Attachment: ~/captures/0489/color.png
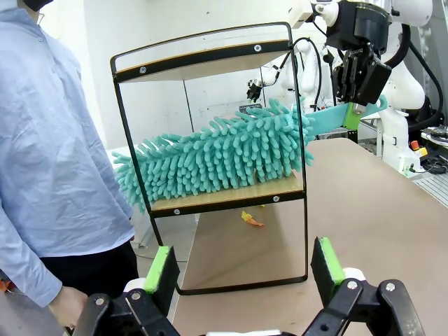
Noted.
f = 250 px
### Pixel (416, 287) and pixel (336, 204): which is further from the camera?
Comparing how far pixel (416, 287) and pixel (336, 204) are from the camera, the farther is pixel (336, 204).

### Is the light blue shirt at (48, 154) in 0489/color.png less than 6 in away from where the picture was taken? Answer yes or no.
No

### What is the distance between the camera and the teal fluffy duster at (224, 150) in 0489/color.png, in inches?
The z-distance from the camera to the teal fluffy duster at (224, 150) in 0489/color.png is 11.5 in.

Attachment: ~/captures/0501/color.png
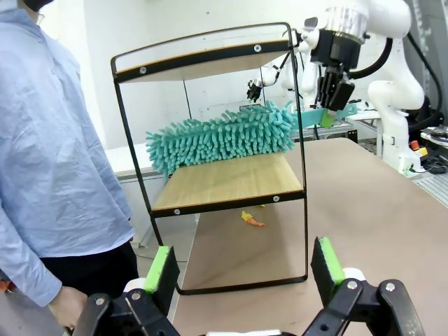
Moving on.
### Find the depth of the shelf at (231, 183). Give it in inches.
Measured from the camera, the shelf at (231, 183) is 14.2 in away.

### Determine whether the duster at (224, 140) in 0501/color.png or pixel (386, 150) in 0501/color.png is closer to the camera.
Of pixel (386, 150) in 0501/color.png and the duster at (224, 140) in 0501/color.png, the one nearer the lens is the duster at (224, 140) in 0501/color.png.

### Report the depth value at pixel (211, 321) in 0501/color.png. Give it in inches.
The distance between the lens and pixel (211, 321) in 0501/color.png is 12.7 in.

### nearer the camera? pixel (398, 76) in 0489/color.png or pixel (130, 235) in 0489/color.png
Pixel (398, 76) in 0489/color.png and pixel (130, 235) in 0489/color.png differ in depth, and the closer of them is pixel (130, 235) in 0489/color.png.

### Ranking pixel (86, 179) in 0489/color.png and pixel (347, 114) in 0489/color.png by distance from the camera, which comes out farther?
As for pixel (86, 179) in 0489/color.png and pixel (347, 114) in 0489/color.png, the farther away is pixel (86, 179) in 0489/color.png.

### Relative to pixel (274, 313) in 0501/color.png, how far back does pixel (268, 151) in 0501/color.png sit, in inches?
The front-to-back separation from pixel (274, 313) in 0501/color.png back to pixel (268, 151) in 0501/color.png is 5.4 in.

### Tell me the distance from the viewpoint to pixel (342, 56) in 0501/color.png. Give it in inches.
Relative to the camera, pixel (342, 56) in 0501/color.png sits at a depth of 14.1 in.

